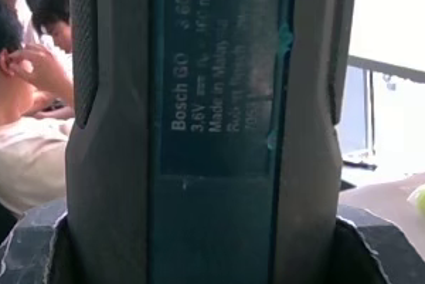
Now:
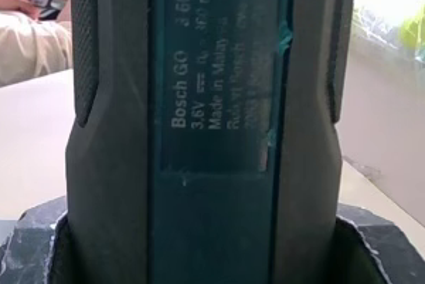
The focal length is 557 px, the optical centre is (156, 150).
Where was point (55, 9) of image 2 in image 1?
hidden
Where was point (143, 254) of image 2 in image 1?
on the gripper
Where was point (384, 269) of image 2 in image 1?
on the gripper
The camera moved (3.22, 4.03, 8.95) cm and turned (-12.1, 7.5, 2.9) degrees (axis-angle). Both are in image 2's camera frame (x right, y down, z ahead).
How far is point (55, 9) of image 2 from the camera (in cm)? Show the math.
In image 1: hidden, so can't triangulate
Depth by eye ~ 135.1 cm
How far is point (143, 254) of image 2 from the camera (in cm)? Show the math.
In image 1: it moves with the camera, so can't triangulate
Depth by eye ~ 6.7 cm
